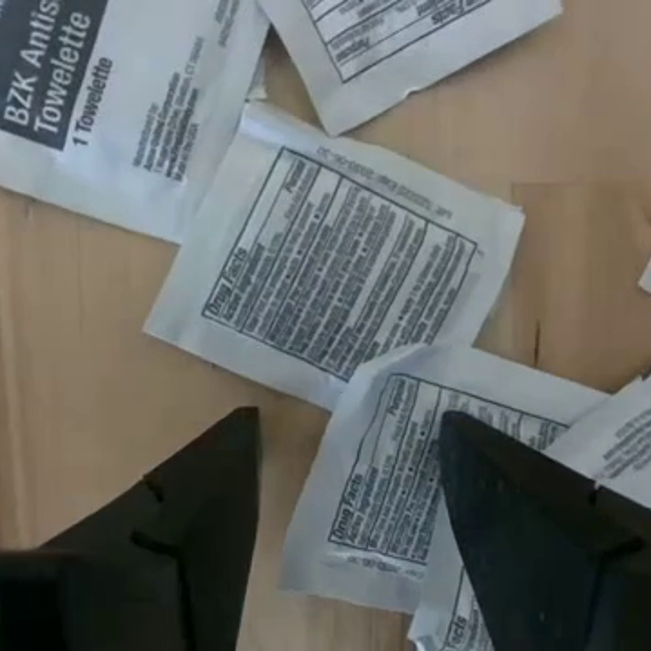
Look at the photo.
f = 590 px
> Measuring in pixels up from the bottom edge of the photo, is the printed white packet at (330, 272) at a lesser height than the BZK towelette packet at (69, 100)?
Yes
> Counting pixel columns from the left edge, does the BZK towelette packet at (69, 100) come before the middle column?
Yes
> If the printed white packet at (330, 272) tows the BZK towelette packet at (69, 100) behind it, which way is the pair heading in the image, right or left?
Right
